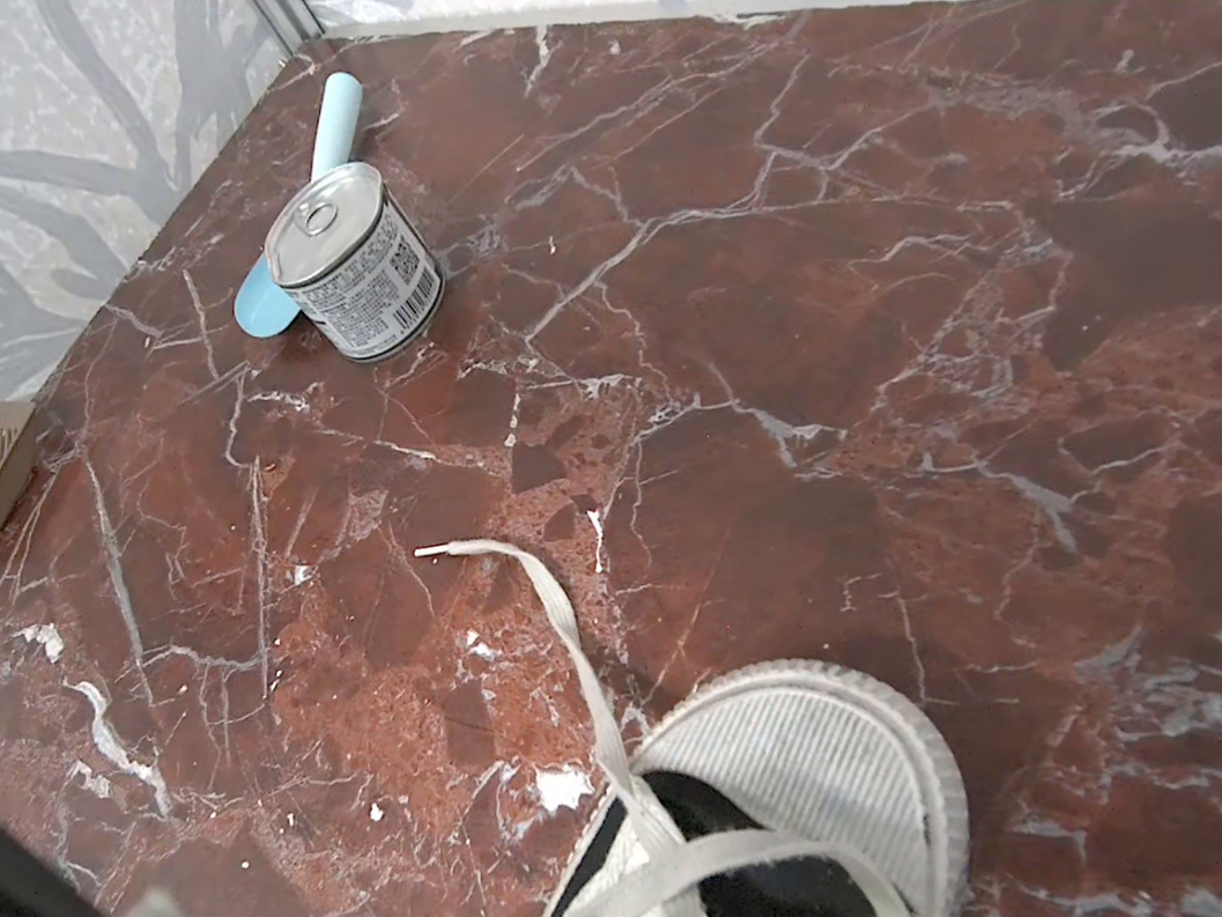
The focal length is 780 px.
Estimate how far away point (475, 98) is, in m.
0.51
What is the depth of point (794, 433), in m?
0.30
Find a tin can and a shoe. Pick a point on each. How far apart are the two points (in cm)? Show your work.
Tin can: pixel (347, 257), depth ≈ 38.1 cm
Shoe: pixel (779, 830), depth ≈ 20.0 cm
Offset in the image plane ≈ 24.3 cm
Depth offset = 38.1 − 20.0 = 18.1 cm
Distance = √(offset in the image plane² + depth offset²) = √(24.3² + 18.1²) = 30.3 cm
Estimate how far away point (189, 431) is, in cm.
48.7
